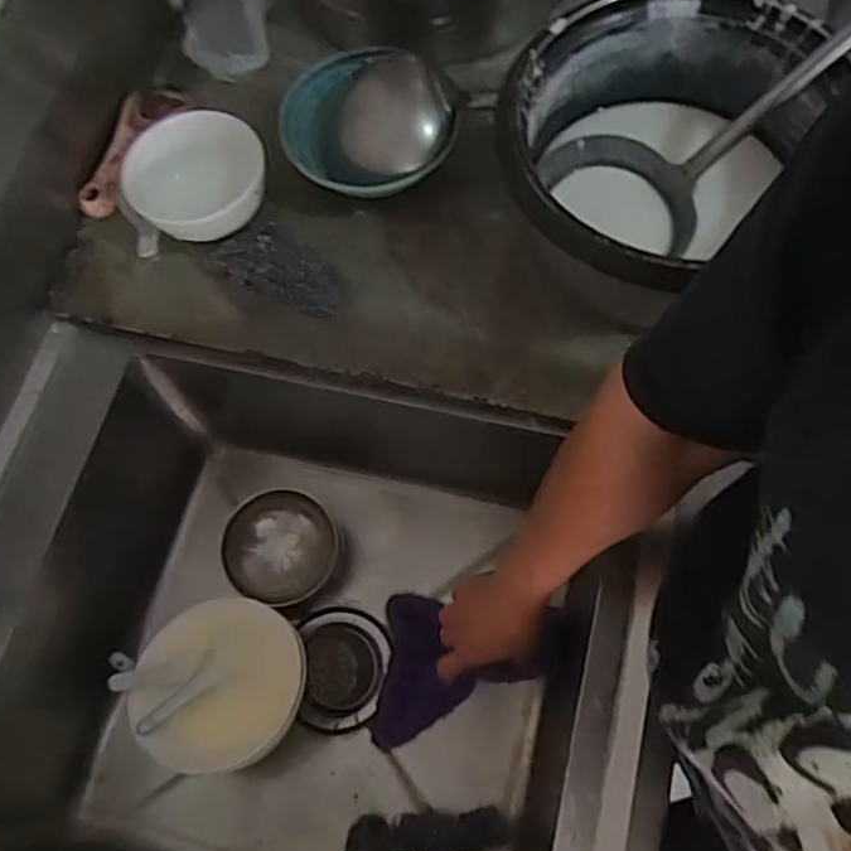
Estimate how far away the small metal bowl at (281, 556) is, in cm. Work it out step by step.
Opposite edges: (220, 549), (342, 549)
Actual size ≈ 12.0 cm
Size in pixels = 342 − 220 = 122 px
Focal length ≈ 720 px
Distance from the camera = focal length × actual size ÷ size in pixels = 720 × 12.0 ÷ 122 = 70.8 cm
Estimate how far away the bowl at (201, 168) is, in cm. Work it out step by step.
Opposite edges: (119, 177), (265, 177)
Actual size ≈ 12.0 cm
Size in pixels = 265 − 119 = 146 px
Distance from the camera = focal length × actual size ÷ size in pixels = 720 × 12.0 ÷ 146 = 59.2 cm
